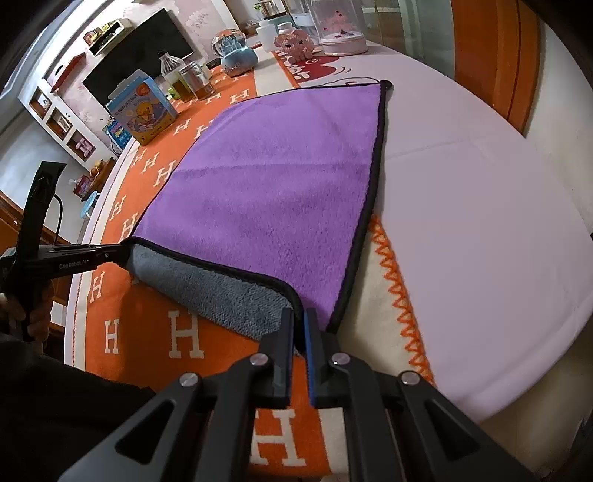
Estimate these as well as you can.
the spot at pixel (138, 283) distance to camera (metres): 0.227
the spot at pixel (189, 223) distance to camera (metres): 0.225
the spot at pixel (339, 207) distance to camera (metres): 0.175
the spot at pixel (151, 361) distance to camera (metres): 0.175
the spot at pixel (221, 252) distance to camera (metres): 0.192
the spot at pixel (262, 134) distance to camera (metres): 0.258
